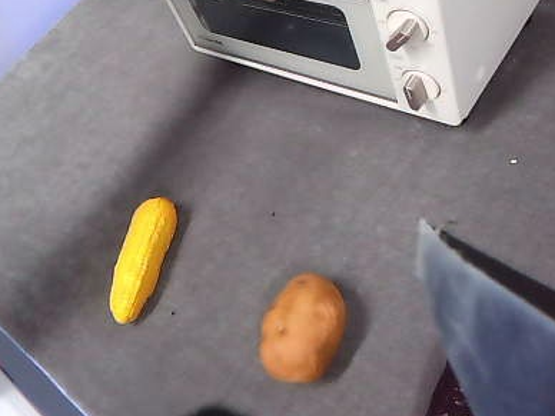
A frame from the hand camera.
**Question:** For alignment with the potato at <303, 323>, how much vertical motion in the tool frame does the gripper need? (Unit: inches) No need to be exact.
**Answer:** 10 inches down

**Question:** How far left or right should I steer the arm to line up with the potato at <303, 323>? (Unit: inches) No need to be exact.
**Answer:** 3 inches right

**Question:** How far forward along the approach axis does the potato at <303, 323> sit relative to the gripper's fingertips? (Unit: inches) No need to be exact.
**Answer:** 12 inches

